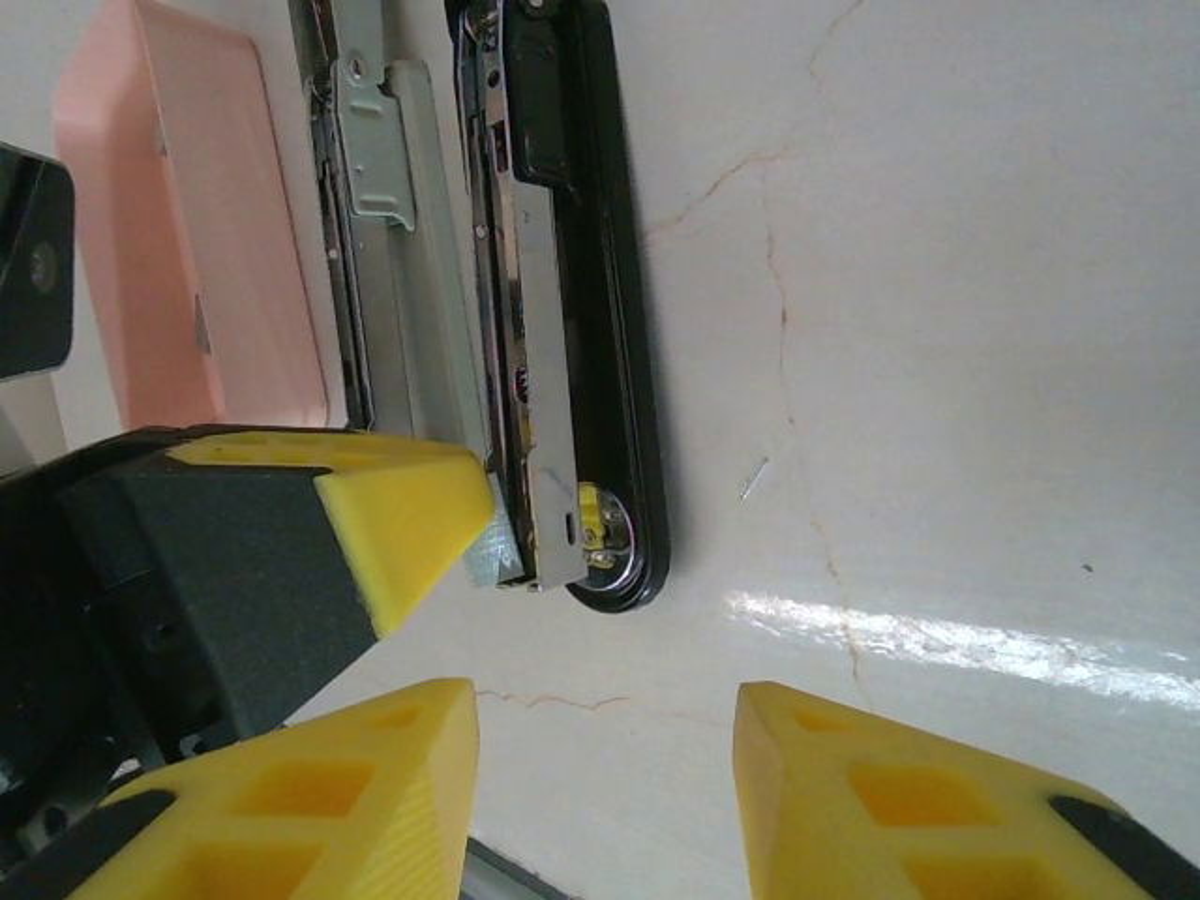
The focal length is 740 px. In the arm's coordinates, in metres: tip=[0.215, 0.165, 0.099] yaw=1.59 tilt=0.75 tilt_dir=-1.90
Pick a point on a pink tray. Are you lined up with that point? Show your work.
Pink tray: at (160, 102)
Going straight down, the gripper lands at: (875, 535)
Offset right in the image ≈ -0.242 m
Offset up in the image ≈ 0.114 m
Image right, in the arm's axes = (cos(yaw), sin(yaw)) = (cos(1.59), sin(1.59)) = (-0.019, 1.000)
Image up, in the arm's axes = (-sin(yaw), cos(yaw)) = (-1.000, -0.019)
Move = offset right × image right + offset up × image up = -0.242 × (-0.019, 1.000) + 0.114 × (-1.000, -0.019) = (-0.109, -0.244) m
Target = tip + move = (0.215, 0.165) + (-0.109, -0.244) = (0.106, -0.079) m
Distance to move = √((-0.109)² + (-0.244)²) = 0.267 m
Lined up (within 0.02 m)? 0.267 ≥ 0.02, so no
